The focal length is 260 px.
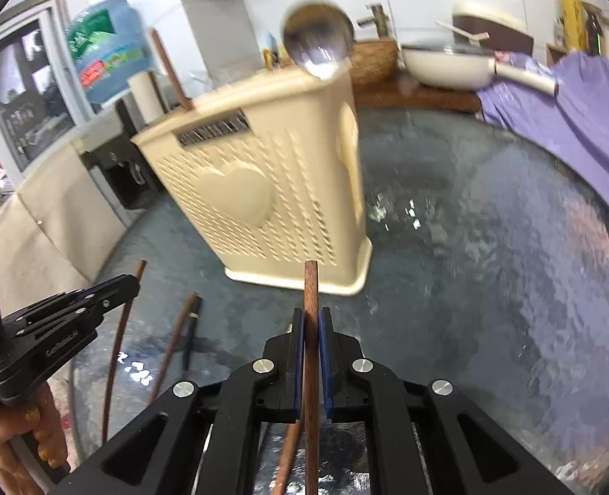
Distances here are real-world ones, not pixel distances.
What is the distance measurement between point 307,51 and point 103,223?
108.3cm

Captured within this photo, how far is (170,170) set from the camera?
0.15m

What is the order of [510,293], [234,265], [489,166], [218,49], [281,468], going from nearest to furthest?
1. [281,468]
2. [510,293]
3. [234,265]
4. [489,166]
5. [218,49]

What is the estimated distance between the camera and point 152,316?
0.24m

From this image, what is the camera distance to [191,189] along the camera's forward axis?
16.4 cm

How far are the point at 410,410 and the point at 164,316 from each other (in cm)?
24.9

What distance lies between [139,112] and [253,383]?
86.5 centimetres

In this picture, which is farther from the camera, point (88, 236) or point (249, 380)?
point (88, 236)

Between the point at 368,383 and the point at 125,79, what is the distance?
3.281 ft

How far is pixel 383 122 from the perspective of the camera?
435 millimetres

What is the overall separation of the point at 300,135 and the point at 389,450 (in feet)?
0.39

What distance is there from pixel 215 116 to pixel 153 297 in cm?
23.1

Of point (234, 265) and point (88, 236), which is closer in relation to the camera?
point (234, 265)

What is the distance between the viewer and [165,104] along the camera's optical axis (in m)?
0.62

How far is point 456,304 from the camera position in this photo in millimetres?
169

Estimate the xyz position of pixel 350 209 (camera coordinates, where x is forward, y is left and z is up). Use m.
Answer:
(0.151, -0.027, 0.023)

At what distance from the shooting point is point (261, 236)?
0.601 feet

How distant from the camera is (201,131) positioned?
0.403 ft

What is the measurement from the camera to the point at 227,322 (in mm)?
213

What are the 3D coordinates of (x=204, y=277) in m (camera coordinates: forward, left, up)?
(0.260, 0.106, -0.032)

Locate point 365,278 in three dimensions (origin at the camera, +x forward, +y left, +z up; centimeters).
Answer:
(20.3, -4.9, -2.5)

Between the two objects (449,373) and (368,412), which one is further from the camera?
(449,373)

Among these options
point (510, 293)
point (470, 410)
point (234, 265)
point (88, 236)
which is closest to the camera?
point (470, 410)
